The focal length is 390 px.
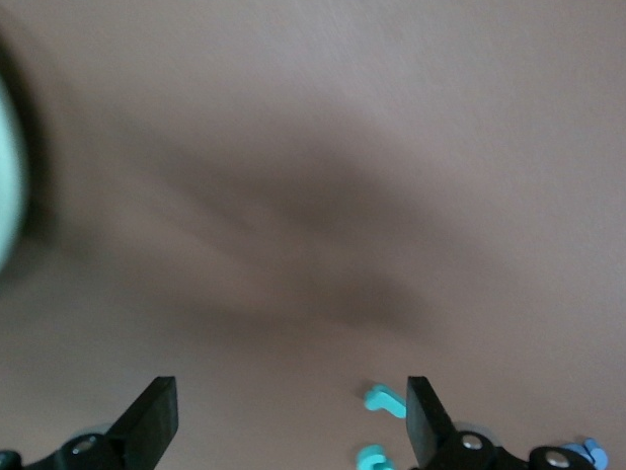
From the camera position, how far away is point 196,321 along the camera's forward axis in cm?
23.3

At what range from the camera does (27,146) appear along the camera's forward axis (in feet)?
0.660

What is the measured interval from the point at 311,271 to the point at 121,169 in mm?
114

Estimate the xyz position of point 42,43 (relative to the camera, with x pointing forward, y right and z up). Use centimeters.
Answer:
(18.5, -12.8, 9.1)

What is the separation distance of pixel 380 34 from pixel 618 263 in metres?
0.176

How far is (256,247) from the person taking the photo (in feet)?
0.708

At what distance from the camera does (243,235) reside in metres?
0.214

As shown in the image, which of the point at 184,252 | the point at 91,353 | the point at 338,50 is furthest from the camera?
the point at 91,353

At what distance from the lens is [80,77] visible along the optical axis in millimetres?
190

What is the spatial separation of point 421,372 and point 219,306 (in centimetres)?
12.9

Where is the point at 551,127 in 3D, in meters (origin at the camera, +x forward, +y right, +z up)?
(0.189, 0.116, 0.053)

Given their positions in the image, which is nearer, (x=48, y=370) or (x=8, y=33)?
(x=8, y=33)

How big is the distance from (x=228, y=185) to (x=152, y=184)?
40 mm

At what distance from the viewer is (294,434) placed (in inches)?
10.21

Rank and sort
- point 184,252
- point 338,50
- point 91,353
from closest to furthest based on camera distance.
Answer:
point 338,50
point 184,252
point 91,353

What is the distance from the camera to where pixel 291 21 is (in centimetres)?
17.8

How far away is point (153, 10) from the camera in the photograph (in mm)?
179

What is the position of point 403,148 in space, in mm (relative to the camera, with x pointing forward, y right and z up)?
(195, 45, 43)

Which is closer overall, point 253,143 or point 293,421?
point 253,143

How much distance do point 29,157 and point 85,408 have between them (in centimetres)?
16.6

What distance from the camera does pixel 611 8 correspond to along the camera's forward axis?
0.562 feet

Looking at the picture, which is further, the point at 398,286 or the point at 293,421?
the point at 293,421

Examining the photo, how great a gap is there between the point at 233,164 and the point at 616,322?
233mm
